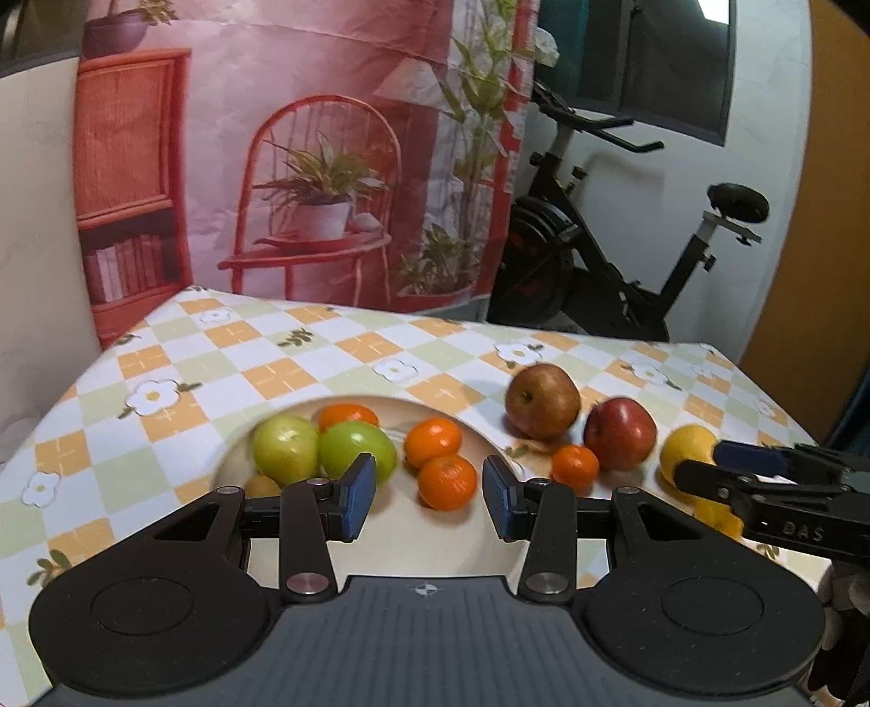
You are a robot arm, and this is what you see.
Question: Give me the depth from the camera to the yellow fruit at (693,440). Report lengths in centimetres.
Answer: about 27.2 centimetres

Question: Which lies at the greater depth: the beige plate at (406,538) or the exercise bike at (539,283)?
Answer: the exercise bike

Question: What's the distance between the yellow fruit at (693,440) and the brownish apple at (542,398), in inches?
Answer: about 5.3 inches

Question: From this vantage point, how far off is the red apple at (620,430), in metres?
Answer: about 0.279 metres

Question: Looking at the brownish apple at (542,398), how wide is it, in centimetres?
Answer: about 6.2 centimetres

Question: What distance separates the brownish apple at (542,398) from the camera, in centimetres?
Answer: about 31.1 centimetres

